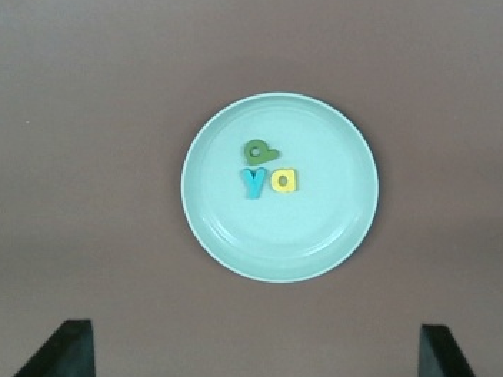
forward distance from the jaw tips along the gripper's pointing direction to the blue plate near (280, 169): 41 centimetres
